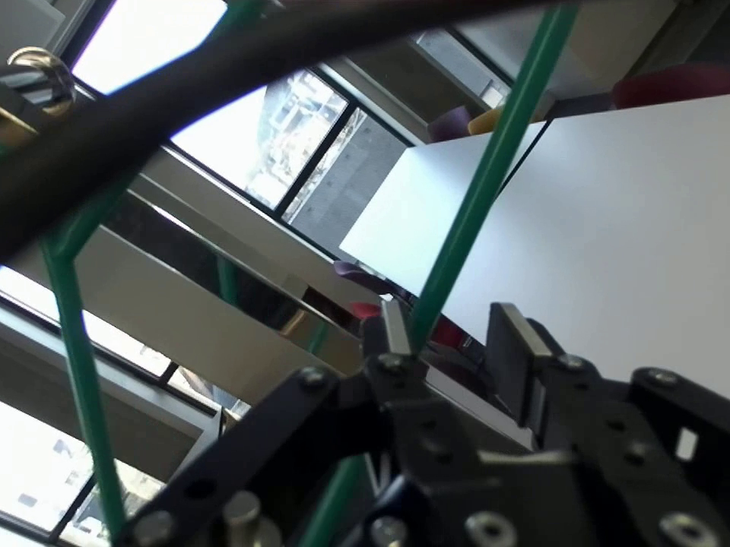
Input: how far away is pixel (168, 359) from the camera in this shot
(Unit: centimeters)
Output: 374 centimetres
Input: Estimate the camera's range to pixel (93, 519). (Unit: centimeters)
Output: 380 centimetres
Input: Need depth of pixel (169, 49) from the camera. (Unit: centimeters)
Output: 328 centimetres
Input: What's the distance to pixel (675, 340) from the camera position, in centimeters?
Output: 90 centimetres
